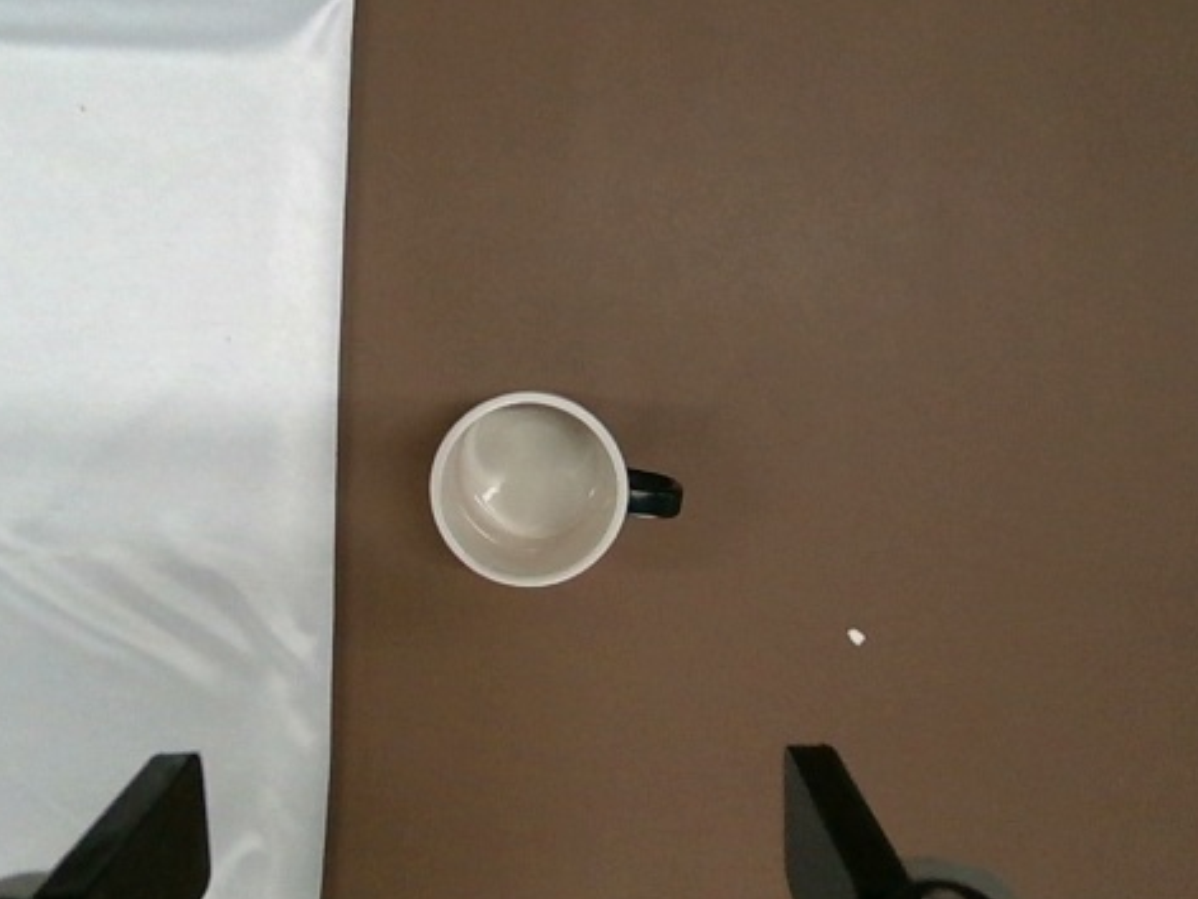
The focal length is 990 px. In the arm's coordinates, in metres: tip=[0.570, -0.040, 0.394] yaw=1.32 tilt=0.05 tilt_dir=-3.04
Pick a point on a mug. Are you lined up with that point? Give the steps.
Mug: at (536, 488)
Spot straight below the gripper: (548, 462)
Gap right in the picture ≈ -0.008 m
Gap up in the picture ≈ -0.014 m
Picture right, in the arm's axes = (cos(yaw), sin(yaw)) = (cos(1.32), sin(1.32)) = (0.248, 0.969)
Picture up, in the arm's axes = (-sin(yaw), cos(yaw)) = (-0.969, 0.248)
Move = gap right × picture right + gap up × picture up = -0.008 × (0.248, 0.969) + (-0.014) × (-0.969, 0.248) = (0.012, -0.011) m
Target = tip + move = (0.570, -0.040) + (0.012, -0.011) = (0.582, -0.051) m
Distance to move = √(0.012² + (-0.011)²) = 0.016 m
Lined up (within 0.02 m)? 0.016 < 0.02, so yes
